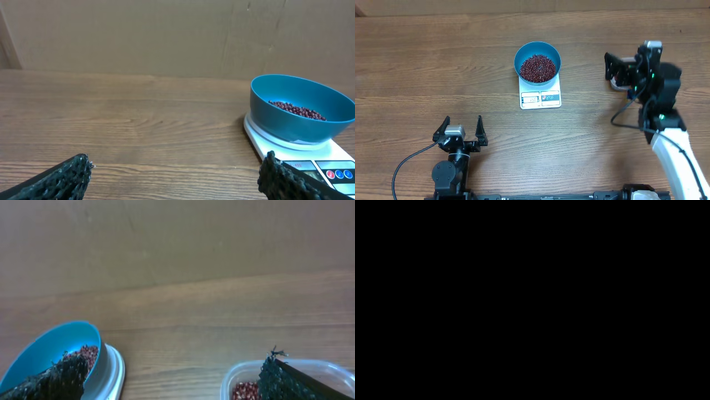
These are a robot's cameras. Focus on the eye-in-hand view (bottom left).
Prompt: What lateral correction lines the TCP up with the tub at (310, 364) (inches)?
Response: 6.8 inches right, approximately.

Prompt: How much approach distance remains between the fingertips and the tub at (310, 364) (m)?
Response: 0.103 meters in the pointing direction.

